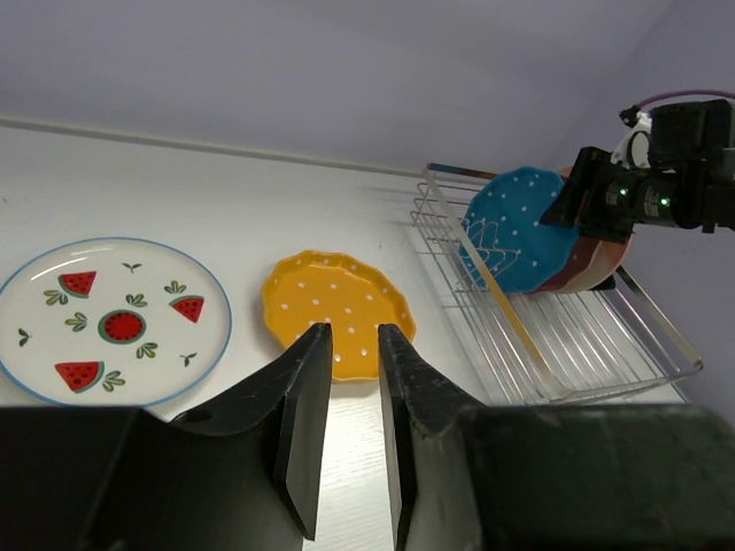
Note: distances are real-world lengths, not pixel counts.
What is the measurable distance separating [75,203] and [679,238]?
93.2 centimetres

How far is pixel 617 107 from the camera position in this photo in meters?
0.883

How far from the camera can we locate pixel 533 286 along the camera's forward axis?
625 mm

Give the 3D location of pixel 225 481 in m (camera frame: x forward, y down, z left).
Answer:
(0.053, 0.024, 0.017)

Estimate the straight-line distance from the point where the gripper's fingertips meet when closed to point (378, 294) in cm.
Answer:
45.3

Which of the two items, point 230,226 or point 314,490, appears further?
point 230,226

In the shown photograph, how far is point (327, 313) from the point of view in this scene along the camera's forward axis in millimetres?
548

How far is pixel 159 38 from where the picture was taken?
578 millimetres

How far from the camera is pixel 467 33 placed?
716mm

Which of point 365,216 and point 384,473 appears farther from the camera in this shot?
point 365,216

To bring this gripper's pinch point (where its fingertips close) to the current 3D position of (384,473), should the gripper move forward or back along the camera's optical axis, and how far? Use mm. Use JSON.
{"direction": "forward", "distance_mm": 297}

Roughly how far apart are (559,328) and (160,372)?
0.599 metres

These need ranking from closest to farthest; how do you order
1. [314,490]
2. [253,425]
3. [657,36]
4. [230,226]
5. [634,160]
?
[253,425]
[314,490]
[634,160]
[230,226]
[657,36]

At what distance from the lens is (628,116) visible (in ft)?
1.753

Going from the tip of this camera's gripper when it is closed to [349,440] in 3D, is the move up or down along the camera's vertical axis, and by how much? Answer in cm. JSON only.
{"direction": "down", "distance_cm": 14.5}

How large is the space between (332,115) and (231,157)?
18.5 cm

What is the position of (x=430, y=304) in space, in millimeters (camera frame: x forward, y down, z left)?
(645, 33, -85)

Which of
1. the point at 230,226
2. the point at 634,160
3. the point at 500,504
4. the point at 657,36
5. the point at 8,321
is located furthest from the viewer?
the point at 657,36

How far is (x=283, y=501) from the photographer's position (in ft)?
0.253

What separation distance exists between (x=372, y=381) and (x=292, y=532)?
43.6cm

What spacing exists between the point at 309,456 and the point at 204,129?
694 millimetres

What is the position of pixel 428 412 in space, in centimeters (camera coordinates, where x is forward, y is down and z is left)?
(7.5, 2.2, -1.0)

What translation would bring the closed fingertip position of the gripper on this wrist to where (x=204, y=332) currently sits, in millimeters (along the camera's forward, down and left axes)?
(315, 36, 166)

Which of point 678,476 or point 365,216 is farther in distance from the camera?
point 365,216

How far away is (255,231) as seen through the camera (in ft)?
1.979

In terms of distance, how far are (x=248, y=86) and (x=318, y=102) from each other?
11.4 cm

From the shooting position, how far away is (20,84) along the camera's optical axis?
1.857 feet
